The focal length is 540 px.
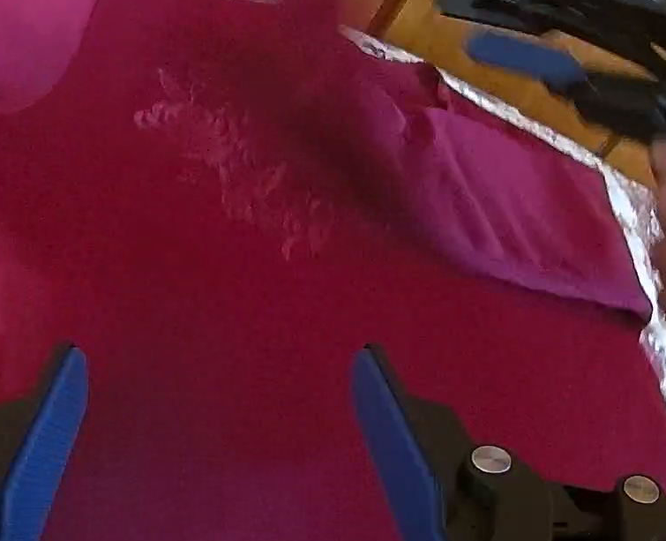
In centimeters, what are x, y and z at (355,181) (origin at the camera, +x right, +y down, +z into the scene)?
(1.2, -4.4, 27.1)

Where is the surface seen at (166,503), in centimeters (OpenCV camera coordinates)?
(-4.5, 6.8, 14.1)

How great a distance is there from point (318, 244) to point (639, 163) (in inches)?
26.17

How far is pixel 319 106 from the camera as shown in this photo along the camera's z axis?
28.7 centimetres

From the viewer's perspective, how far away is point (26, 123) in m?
0.181

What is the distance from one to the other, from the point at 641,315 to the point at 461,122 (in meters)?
0.190

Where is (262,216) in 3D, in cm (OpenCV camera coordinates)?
(-2.9, -2.2, 22.6)

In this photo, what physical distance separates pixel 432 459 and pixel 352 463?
3.96 inches

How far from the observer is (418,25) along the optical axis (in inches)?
20.61

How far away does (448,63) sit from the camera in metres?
0.561

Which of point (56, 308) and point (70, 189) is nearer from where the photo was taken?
point (56, 308)

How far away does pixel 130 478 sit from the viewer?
0.140 metres

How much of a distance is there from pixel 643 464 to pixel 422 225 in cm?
20.1

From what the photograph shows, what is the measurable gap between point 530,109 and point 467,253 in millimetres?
421

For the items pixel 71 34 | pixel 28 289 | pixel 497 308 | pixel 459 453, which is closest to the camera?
pixel 459 453

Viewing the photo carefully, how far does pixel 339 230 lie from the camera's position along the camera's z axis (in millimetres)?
248

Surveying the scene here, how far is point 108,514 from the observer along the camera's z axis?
0.430ft

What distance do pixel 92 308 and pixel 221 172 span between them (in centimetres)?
9.2

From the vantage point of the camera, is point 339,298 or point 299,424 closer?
point 299,424

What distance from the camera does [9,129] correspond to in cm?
17.4

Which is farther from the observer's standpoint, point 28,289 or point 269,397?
point 269,397

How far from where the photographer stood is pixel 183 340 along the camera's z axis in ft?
0.567

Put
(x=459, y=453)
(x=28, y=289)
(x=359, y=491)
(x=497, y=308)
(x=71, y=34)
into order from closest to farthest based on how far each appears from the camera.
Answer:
(x=459, y=453), (x=28, y=289), (x=359, y=491), (x=71, y=34), (x=497, y=308)
